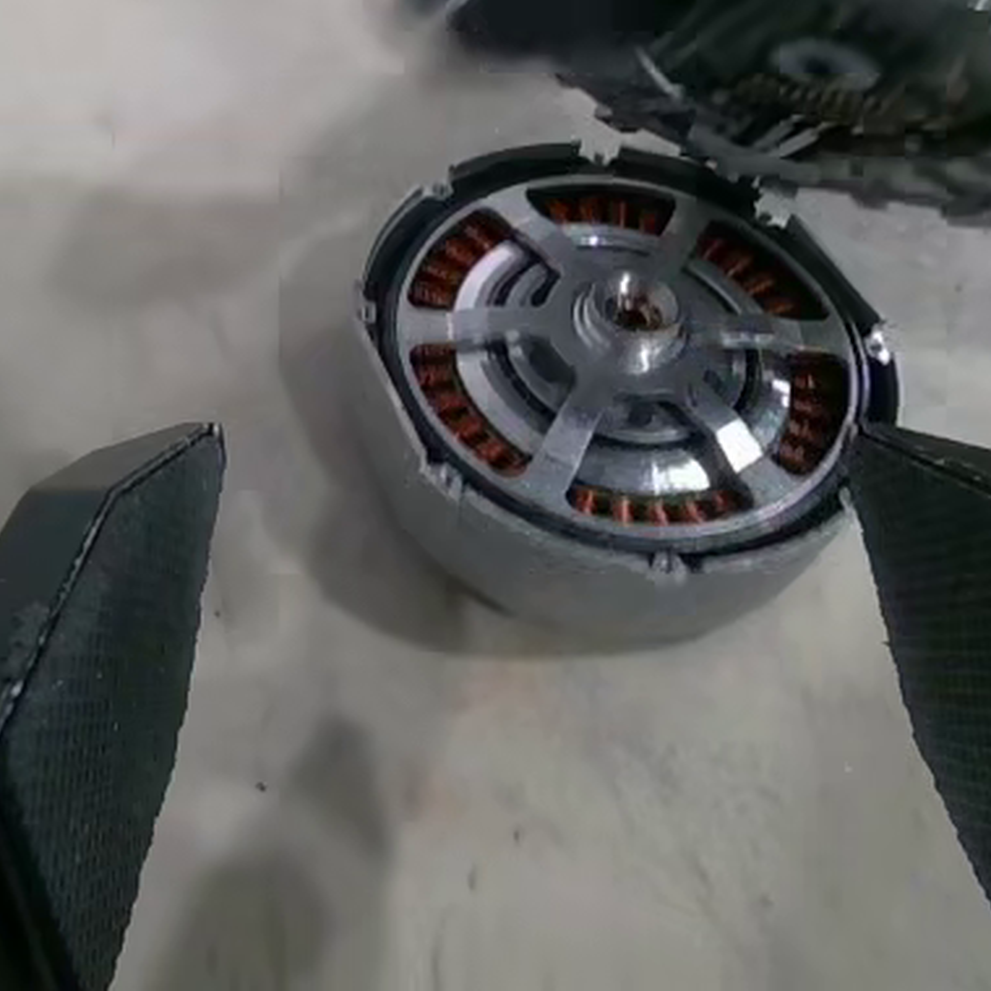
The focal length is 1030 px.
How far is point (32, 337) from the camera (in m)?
0.191
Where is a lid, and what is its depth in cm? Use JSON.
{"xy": [914, 105], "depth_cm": 13.4}
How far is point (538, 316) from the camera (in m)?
0.170
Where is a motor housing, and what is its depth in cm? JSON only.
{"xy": [616, 382], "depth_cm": 16.3}
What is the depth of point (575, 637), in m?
0.164
